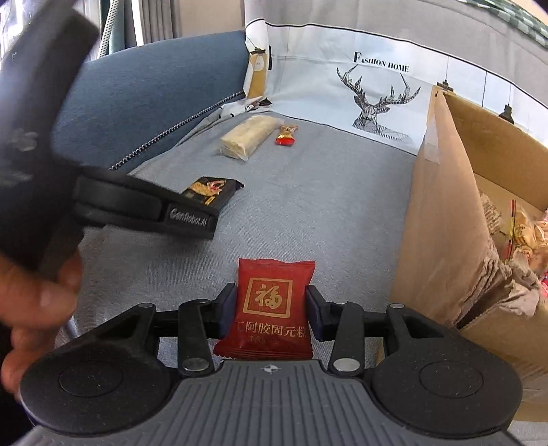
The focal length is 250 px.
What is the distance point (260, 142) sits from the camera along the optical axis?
1.176 feet

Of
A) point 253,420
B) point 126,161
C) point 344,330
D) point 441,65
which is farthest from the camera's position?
point 441,65

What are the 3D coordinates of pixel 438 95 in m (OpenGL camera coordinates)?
(0.221, 0.178, -0.252)

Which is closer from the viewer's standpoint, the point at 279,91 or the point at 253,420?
the point at 253,420

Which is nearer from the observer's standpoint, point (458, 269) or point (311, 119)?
point (458, 269)

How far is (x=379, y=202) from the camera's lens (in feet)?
0.94

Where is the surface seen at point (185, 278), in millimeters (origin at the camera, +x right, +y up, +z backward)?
(-73, -40, -205)

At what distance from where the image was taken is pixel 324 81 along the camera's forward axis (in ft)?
1.61

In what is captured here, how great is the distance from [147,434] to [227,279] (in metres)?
0.17

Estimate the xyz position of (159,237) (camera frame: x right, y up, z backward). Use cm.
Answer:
(-11.1, -0.7, -23.5)

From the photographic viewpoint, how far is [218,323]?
0.300 feet

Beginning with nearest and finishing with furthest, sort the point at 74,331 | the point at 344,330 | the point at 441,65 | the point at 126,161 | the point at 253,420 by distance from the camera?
the point at 253,420 → the point at 344,330 → the point at 74,331 → the point at 126,161 → the point at 441,65

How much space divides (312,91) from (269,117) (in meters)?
0.20

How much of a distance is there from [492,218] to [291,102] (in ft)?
1.50

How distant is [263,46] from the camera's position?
0.45m

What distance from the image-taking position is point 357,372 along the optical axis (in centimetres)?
5.4

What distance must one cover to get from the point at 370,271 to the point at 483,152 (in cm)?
28.7

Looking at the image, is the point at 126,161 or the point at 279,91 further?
the point at 279,91

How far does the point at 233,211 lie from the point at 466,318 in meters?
0.23

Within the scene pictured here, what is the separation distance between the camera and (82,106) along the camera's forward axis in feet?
0.64

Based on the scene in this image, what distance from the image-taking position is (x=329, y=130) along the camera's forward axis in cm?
41.8

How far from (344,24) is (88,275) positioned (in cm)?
65.2

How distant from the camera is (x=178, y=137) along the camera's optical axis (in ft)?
1.20
